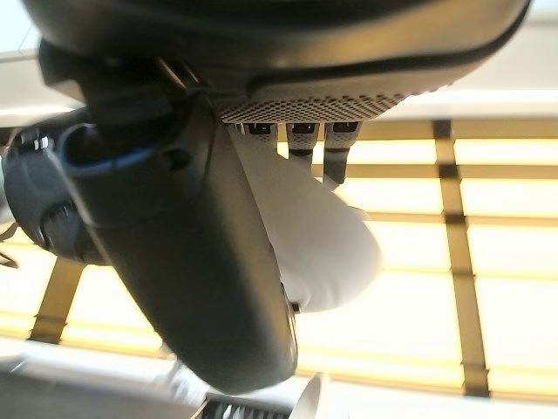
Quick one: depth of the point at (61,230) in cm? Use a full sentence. Along the camera's viewing axis, the point at (61,230) is 14.2 cm out.
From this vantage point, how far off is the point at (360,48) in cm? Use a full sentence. The point at (360,48) is at a depth of 4.8 cm.
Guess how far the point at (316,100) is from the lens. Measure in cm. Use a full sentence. Measured from the camera, the point at (316,100) is 7.0 cm away.
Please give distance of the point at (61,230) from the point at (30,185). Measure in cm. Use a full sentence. The real-world distance between the point at (61,230) and the point at (30,185) is approximately 2.9 cm.
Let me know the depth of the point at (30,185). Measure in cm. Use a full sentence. From where the picture was taken, the point at (30,185) is about 14.0 cm away.
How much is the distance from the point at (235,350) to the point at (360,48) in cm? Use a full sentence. As the crow flies, the point at (235,350) to the point at (360,48) is 8.1 cm.
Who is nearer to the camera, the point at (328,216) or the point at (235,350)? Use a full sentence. Between the point at (328,216) and the point at (235,350), the one that comes first in depth is the point at (235,350).
